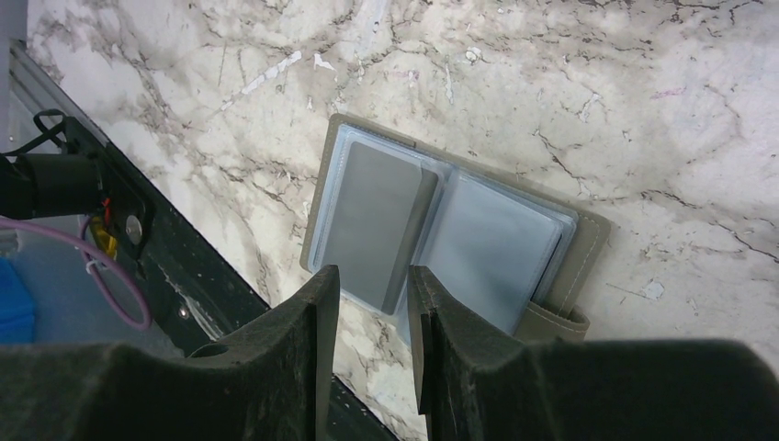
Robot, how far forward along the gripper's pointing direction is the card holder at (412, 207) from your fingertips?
About 2 in
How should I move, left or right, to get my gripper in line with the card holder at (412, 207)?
Right
